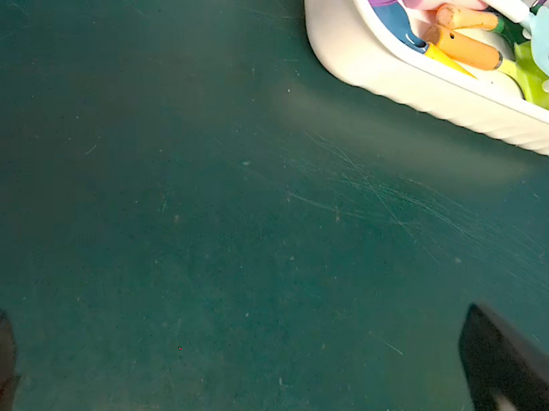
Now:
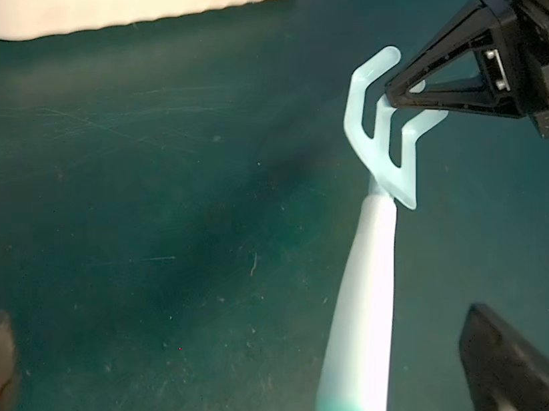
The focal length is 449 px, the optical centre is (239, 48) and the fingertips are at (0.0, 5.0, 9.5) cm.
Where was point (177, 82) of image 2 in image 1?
[438, 185]
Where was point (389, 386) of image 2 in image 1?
out of view
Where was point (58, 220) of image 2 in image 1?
[328, 257]
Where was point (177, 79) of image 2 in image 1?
[439, 183]
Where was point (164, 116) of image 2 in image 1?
[423, 211]
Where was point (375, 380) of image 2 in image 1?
out of view
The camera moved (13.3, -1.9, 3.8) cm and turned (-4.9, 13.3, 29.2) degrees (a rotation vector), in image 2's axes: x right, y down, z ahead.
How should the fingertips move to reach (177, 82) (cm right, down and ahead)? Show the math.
Match in image 1: (438, 185)
Lens distortion: small
Without the rotation = (438, 185) rotated by (4.9, -13.3, -29.2) degrees = (353, 58)
Shift in x = 353 - 177 = 176 px
Pixels from centre = 353 - 239 = 114 px
Depth = (focal length * move right - pixels from centre * move ahead) / shift = (449 * 13.3 - 114 * 3.8) / 176 = (5971.7 - 433.2) / 176 = 5538.5 / 176 = 31.5 cm
Right of the camera ≈ -4.4 cm
Down from the camera ≈ 2.2 cm
From the fingertips = (right, down, depth) - fingertips = (-4.4, 2.2, 31.5) - (0.0, 5.0, 9.5) = (-4.4, -2.8, 22.0) cm
Between the fingers? no
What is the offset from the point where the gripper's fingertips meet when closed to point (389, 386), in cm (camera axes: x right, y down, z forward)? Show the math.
Match in image 1: out of view, so can't triangulate
Depth by eye ≈ 26.5 cm
Right of the camera ≈ 8.9 cm
Down from the camera ≈ 18.6 cm
From the fingertips = (right, down, depth) - fingertips = (8.9, 18.6, 26.5) - (0.0, 5.0, 9.5) = (8.9, 13.6, 17.0) cm
Between the fingers? no
